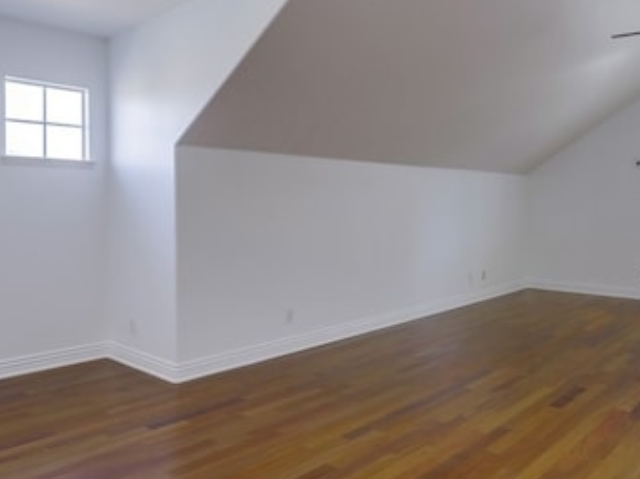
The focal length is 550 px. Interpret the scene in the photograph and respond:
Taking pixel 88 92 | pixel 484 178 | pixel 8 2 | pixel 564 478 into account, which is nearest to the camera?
pixel 564 478

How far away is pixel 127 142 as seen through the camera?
4.34 meters

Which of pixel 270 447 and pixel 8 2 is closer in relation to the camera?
pixel 270 447

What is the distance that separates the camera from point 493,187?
267 inches

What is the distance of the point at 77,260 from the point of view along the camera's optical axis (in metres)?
4.48

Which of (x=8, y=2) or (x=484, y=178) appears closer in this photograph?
(x=8, y=2)

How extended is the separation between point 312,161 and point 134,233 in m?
1.51

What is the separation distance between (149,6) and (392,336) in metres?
3.31

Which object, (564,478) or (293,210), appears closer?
(564,478)

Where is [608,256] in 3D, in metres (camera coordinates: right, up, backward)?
(3.70, -0.21, -6.75)

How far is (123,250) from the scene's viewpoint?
4426mm

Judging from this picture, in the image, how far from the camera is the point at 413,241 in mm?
5688

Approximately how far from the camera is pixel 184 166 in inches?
151

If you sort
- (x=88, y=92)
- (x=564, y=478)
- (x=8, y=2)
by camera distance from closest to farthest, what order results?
1. (x=564, y=478)
2. (x=8, y=2)
3. (x=88, y=92)

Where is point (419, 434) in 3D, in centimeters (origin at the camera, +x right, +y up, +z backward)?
(54, -102, -292)

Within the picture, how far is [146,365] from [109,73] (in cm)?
235

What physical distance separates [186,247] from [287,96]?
126 cm

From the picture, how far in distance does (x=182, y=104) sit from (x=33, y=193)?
4.56 feet

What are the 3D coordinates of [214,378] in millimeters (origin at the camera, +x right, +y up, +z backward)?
(-713, -959, -3919)

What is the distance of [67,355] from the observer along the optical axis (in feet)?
14.5

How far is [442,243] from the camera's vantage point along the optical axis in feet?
19.9

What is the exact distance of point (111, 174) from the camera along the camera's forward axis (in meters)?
4.54

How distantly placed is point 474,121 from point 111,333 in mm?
3774
